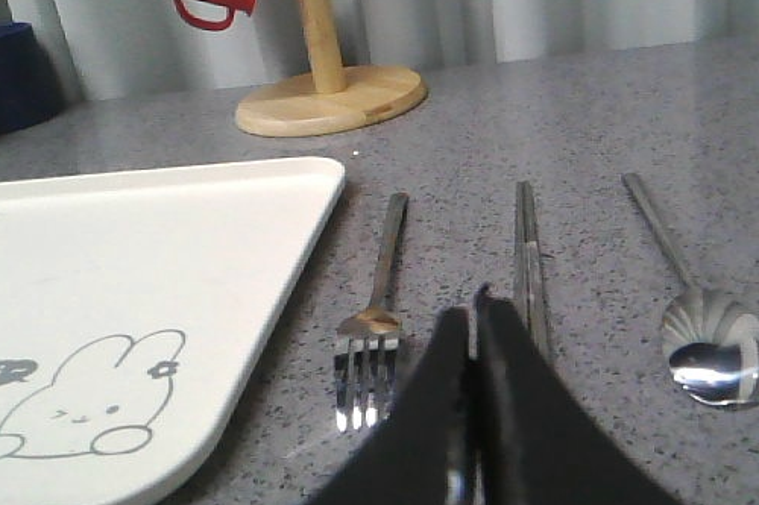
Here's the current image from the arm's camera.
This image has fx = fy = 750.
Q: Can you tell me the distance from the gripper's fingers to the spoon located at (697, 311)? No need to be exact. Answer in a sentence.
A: The spoon located at (697, 311) lies roughly 0.19 m from the fingertips.
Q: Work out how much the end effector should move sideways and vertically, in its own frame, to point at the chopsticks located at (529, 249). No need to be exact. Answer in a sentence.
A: The in-plane displacement from the gripper axis to the chopsticks located at (529, 249) amounts to 0.03 m to the right and 0.09 m down.
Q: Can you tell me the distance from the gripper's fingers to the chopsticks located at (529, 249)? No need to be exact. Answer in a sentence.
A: The chopsticks located at (529, 249) lies roughly 0.23 m from the fingertips.
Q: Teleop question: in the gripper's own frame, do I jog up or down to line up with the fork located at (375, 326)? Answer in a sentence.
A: For pointing at the fork located at (375, 326), the required vertical shift in the gripper's own frame is down.
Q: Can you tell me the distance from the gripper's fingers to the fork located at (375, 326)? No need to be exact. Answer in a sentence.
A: The fork located at (375, 326) lies roughly 0.17 m from the fingertips.
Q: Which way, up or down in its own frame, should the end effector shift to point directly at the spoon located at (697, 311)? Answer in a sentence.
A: For pointing at the spoon located at (697, 311), the required vertical shift in the end effector's frame is down.
